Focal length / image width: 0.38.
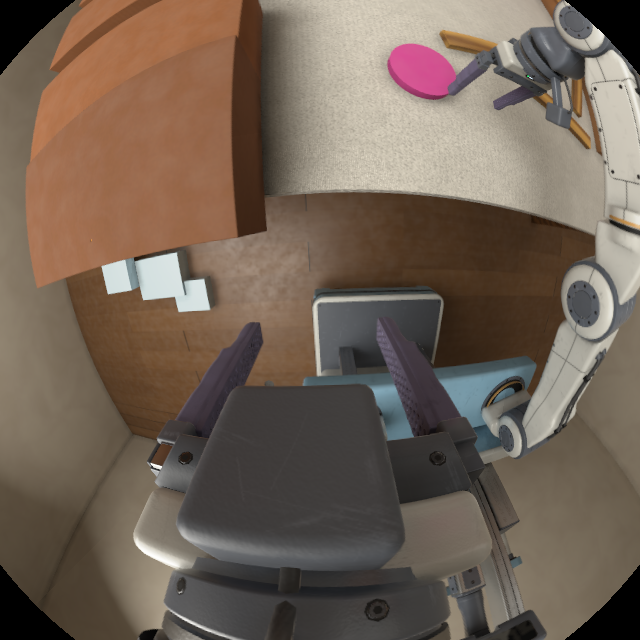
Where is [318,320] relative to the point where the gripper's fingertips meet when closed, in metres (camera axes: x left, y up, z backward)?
(0.005, 0.005, -0.803)

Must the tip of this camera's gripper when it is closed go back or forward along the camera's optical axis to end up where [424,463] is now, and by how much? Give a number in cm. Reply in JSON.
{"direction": "back", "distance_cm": 11.9}

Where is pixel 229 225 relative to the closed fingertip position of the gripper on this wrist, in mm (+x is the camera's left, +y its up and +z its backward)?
(96, 108, -65)

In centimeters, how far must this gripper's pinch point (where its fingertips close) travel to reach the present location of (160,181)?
25.5

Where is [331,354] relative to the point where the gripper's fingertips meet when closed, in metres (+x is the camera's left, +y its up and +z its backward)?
(-0.050, -0.141, -0.865)

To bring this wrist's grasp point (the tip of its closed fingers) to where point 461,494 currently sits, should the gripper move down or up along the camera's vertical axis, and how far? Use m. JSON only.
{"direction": "down", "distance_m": 0.033}

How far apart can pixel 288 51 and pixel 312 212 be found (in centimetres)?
77.8

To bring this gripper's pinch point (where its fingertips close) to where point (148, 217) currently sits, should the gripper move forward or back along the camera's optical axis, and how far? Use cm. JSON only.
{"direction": "forward", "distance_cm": 5.6}

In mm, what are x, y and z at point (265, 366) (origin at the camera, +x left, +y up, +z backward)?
(307, -262, -1329)

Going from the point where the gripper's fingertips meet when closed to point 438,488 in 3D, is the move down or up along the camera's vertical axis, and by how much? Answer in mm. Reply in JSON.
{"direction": "down", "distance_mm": 32}

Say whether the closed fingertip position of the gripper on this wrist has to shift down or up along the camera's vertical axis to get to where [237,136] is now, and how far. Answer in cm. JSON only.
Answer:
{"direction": "up", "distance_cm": 21.3}

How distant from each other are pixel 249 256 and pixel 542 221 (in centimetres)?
158.9

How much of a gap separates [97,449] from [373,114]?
8.608 feet

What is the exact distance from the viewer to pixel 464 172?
12.34 inches

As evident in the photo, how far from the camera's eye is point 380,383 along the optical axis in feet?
1.367

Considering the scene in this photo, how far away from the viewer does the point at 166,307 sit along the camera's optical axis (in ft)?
3.921

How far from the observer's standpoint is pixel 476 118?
0.870 feet

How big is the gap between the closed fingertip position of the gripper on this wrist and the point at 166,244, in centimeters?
21.8

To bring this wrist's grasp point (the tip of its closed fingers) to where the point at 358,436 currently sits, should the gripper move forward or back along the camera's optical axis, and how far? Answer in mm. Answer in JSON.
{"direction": "back", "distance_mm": 132}

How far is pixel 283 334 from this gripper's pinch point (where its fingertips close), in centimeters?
109.6
